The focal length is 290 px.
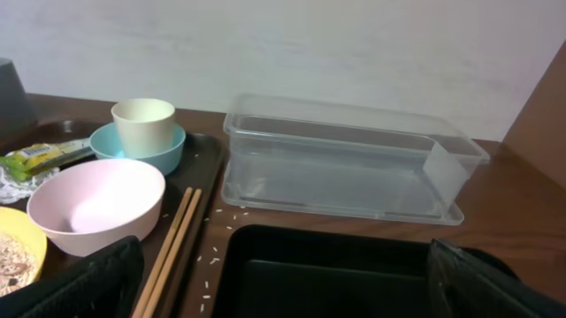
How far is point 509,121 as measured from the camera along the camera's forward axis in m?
0.630

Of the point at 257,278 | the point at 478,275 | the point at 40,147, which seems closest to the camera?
the point at 478,275

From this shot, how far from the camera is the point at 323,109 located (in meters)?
0.435

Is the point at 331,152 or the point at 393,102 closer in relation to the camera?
the point at 331,152

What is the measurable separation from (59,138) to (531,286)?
657 mm

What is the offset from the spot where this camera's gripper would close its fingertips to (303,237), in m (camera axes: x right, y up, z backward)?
(0.023, -0.042, -0.183)

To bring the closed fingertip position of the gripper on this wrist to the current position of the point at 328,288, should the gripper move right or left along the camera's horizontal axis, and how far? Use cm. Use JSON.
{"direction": "right", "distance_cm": 4.6}

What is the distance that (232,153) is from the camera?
329 millimetres

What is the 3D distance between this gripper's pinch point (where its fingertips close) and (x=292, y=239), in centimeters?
19.0

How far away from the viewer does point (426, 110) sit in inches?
24.22

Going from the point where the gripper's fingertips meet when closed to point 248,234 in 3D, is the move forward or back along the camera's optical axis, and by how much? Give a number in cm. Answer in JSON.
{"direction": "forward", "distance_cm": 17.8}

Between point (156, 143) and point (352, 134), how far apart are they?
0.285 meters

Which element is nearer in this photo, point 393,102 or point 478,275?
point 478,275

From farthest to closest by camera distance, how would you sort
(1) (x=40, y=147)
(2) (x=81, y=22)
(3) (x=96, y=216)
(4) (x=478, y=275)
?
1. (2) (x=81, y=22)
2. (1) (x=40, y=147)
3. (3) (x=96, y=216)
4. (4) (x=478, y=275)

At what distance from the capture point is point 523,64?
1.848ft

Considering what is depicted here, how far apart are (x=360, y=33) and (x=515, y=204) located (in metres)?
0.385

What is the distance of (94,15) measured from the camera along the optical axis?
51.2cm

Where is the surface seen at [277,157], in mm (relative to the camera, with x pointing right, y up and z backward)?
(-4, 0, -329)

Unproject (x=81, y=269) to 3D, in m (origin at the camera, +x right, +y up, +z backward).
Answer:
(-0.049, -0.028, -0.070)

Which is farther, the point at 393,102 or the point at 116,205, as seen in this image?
the point at 393,102

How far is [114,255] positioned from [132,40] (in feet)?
1.859

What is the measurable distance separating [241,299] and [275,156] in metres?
0.150

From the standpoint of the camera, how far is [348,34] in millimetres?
532

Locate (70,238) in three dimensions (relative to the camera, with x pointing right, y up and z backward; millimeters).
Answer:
(-176, -67, -238)

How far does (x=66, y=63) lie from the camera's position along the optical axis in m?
0.554

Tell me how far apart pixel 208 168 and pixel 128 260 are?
1.107 feet

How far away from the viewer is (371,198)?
371mm
